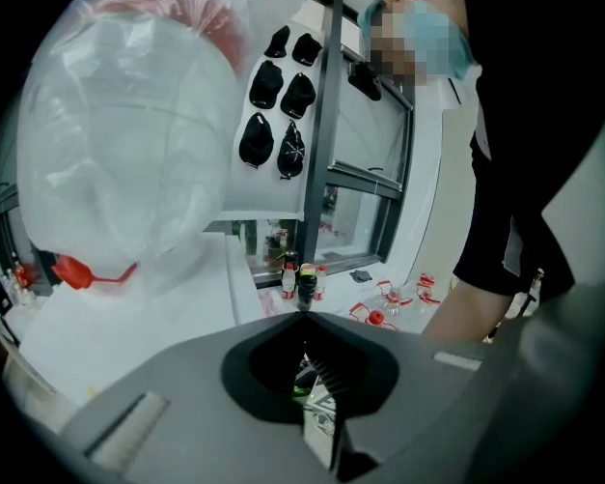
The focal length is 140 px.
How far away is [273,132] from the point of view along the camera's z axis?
0.571m

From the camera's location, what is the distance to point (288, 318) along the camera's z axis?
95mm

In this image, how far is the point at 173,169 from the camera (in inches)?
2.65

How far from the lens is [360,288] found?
89.9 cm

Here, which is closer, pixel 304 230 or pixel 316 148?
pixel 316 148

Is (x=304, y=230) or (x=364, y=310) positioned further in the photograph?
(x=304, y=230)

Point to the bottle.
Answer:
(130, 139)

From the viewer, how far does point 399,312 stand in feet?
1.983

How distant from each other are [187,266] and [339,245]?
41.07 inches

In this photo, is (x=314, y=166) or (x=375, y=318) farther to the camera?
(x=314, y=166)

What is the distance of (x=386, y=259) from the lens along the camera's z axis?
123.8 centimetres

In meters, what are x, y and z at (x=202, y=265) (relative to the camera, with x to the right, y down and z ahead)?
(-0.117, 0.027, 0.149)

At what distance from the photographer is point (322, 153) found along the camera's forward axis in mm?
624

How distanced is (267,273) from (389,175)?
1.147 metres

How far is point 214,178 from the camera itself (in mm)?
102

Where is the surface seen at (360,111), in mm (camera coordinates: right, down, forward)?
(348, -780, 660)

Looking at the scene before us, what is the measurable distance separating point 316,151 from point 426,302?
102.0cm

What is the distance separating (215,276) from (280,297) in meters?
0.646
